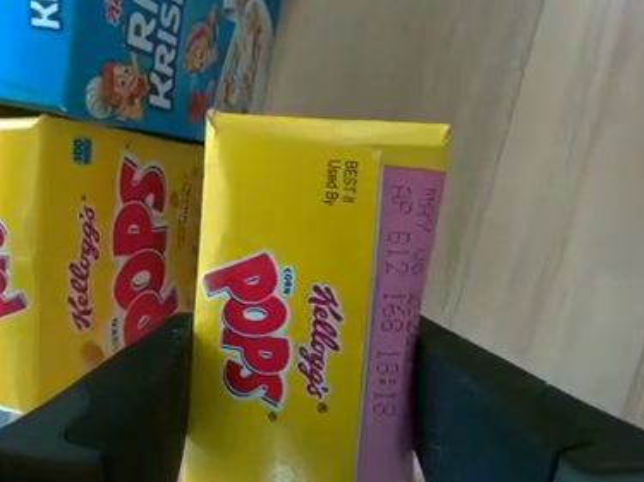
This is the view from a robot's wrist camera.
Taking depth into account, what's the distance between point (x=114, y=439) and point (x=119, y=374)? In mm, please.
17 millimeters

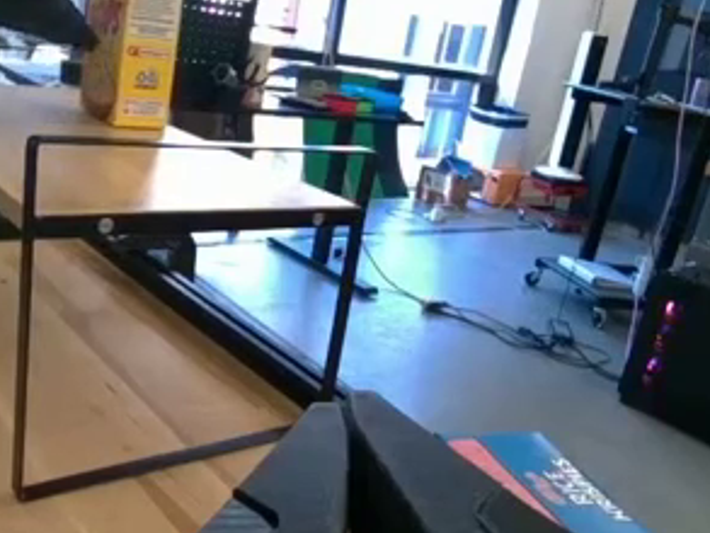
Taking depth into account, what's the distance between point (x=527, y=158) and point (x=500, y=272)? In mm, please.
1451 millimeters

